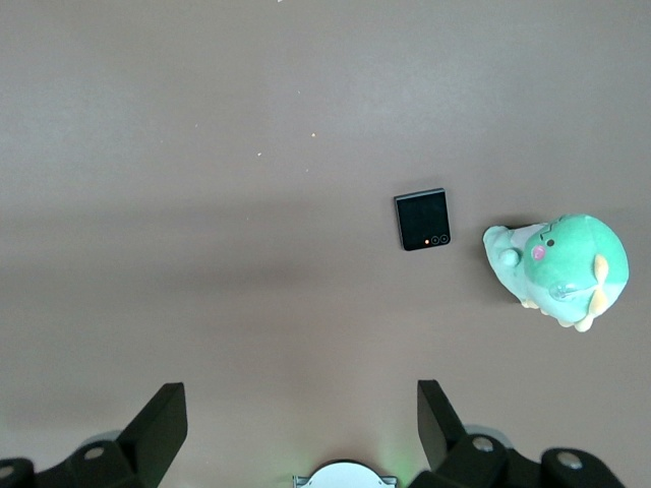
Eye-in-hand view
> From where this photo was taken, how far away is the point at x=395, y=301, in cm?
62.1
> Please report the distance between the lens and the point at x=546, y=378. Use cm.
64.5
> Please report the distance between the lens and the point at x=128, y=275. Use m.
0.627
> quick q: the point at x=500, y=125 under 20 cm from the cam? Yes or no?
no
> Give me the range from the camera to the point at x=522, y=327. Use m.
0.625
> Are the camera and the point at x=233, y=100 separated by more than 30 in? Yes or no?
no
